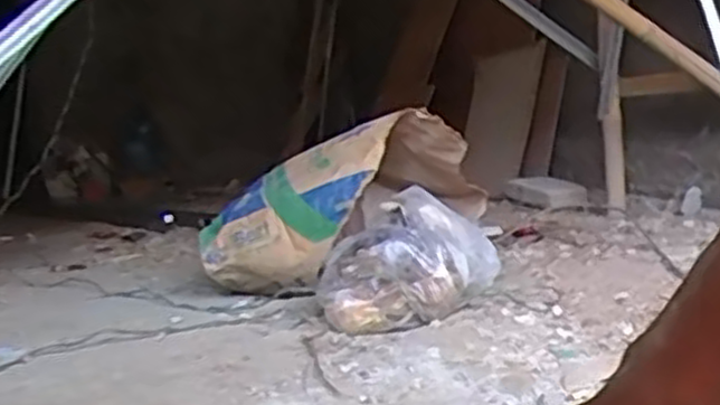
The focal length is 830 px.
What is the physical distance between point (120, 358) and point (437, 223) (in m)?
0.588

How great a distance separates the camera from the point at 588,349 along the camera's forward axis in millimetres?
1194

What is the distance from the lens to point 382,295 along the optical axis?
4.467 feet

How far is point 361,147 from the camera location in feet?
5.412

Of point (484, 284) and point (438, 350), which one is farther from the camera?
point (484, 284)

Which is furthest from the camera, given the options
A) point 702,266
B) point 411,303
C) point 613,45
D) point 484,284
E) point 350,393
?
point 613,45

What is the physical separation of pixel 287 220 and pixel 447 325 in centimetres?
44.2

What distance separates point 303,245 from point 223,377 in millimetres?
488

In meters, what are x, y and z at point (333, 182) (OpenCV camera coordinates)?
(-0.051, -0.038, 1.598)

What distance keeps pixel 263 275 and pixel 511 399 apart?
31.90 inches

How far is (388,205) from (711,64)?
136.0cm

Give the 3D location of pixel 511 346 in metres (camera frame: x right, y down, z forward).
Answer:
(0.222, 0.211, 1.221)

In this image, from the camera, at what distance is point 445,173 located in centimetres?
171.5

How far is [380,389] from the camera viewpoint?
1067 millimetres

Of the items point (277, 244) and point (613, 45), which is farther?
point (613, 45)

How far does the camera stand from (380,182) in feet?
5.535

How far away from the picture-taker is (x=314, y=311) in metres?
1.510

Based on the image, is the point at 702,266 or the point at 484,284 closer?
the point at 702,266

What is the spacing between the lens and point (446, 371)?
1.122m

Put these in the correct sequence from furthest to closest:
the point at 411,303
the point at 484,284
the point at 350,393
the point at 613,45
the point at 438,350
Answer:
the point at 613,45 > the point at 484,284 > the point at 411,303 > the point at 438,350 > the point at 350,393

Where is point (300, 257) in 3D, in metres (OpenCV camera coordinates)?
(-0.121, 0.112, 1.669)

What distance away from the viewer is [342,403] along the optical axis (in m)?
1.031

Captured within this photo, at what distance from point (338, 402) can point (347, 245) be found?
45.6 cm
